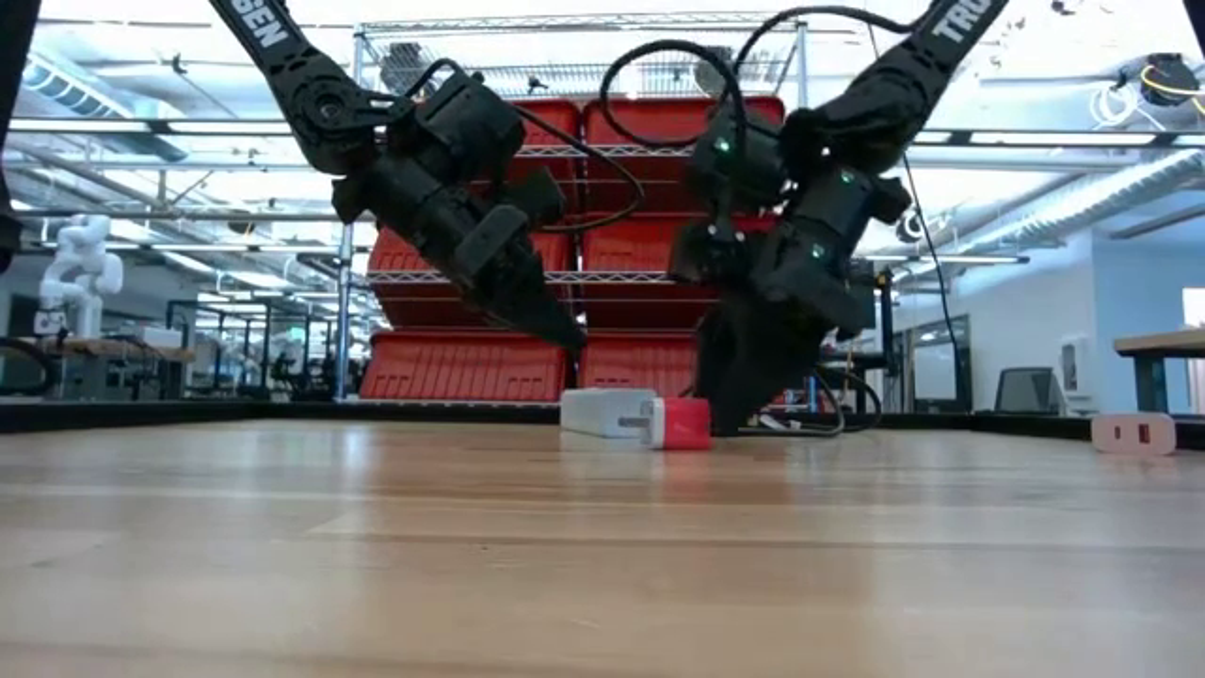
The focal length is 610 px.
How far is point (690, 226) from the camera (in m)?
0.389
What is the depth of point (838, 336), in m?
0.347
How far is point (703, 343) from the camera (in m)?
0.451
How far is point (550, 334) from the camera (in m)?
0.457
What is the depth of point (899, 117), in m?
0.396
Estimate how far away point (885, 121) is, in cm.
39.8
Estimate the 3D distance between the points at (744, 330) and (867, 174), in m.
0.148
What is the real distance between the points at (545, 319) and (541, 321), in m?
0.003
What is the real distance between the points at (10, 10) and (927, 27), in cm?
60.6
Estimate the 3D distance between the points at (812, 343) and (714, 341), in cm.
9.8
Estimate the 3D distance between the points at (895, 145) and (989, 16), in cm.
10.7
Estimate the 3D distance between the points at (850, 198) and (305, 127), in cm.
37.7
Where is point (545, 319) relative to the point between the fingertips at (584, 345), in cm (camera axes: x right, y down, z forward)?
-2.9, -2.0, -1.4
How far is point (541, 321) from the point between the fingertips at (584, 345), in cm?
3.9
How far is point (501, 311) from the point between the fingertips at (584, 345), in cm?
6.9
